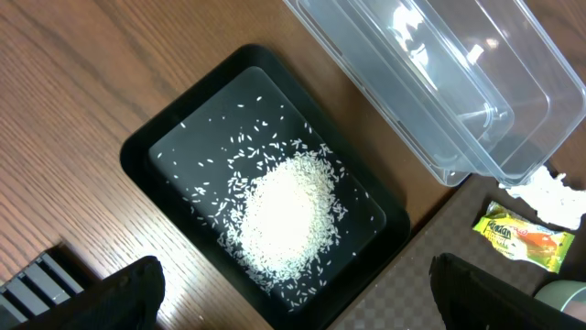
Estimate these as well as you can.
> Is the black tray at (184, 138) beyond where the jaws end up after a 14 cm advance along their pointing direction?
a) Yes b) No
a)
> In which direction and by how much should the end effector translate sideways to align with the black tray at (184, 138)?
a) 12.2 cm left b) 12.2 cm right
a)
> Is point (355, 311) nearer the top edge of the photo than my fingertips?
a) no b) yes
a)
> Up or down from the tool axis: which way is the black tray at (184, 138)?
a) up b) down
b)
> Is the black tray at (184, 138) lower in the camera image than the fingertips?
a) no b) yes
a)
